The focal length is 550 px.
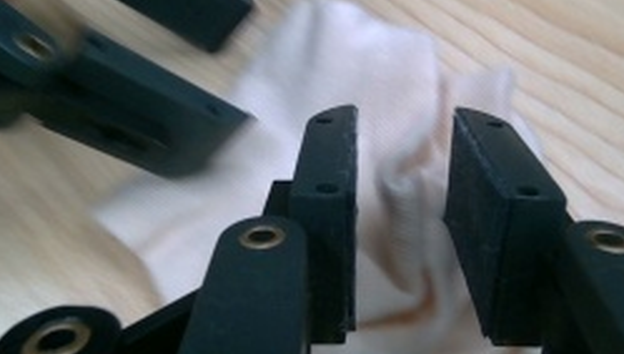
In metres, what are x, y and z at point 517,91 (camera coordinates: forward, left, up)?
(0.158, -0.062, 0.026)

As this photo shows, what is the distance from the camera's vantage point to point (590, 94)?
15.6cm

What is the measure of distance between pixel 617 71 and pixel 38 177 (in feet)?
0.565

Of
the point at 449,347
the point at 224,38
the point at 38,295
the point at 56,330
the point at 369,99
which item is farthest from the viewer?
the point at 224,38

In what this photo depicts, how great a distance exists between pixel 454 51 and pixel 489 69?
1.3cm

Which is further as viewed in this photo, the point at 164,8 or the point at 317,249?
the point at 164,8

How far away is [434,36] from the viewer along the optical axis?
169 millimetres

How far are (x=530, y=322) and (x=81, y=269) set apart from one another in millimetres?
111

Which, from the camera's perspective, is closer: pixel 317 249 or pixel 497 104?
pixel 317 249

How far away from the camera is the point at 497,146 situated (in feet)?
0.268

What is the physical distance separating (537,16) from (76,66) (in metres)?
0.140

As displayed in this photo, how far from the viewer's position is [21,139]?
16.2 centimetres

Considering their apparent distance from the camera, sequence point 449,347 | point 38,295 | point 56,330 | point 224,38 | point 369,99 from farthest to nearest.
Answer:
point 224,38 > point 38,295 > point 369,99 > point 449,347 > point 56,330

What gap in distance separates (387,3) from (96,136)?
0.342ft

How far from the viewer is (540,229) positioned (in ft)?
0.230

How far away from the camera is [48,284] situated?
14.2 cm

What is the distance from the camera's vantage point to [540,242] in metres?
0.071

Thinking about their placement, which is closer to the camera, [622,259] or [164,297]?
[622,259]

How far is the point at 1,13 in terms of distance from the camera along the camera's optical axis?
0.098 meters

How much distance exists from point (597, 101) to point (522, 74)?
0.023 metres

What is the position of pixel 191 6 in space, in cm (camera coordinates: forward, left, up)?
(15.7, 3.4, 4.9)

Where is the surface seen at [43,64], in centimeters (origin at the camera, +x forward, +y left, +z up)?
(9.9, 4.7, 2.0)

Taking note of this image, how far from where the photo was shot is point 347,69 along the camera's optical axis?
0.397 ft
